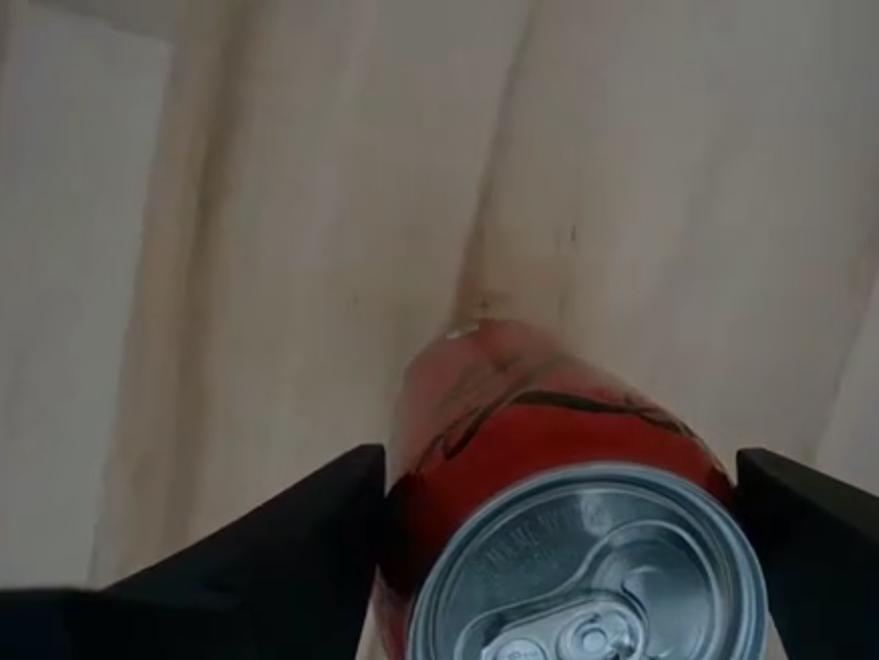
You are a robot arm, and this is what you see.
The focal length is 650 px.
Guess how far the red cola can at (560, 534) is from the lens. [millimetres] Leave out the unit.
85

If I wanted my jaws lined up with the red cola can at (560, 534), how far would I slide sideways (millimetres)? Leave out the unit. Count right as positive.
-4

